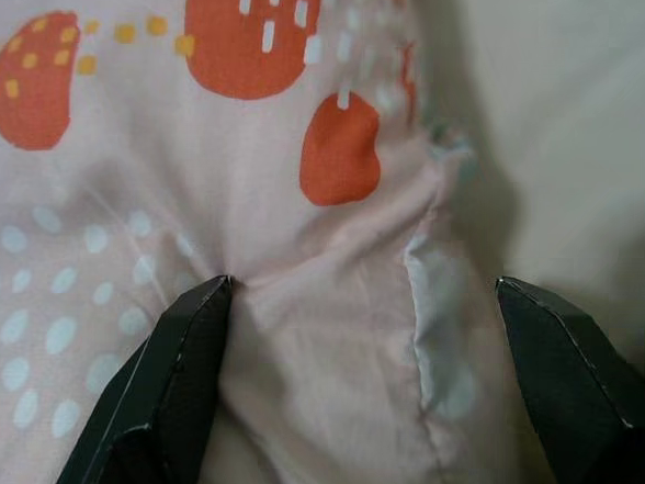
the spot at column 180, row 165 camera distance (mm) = 110
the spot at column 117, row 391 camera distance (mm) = 72
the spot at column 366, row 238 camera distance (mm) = 103
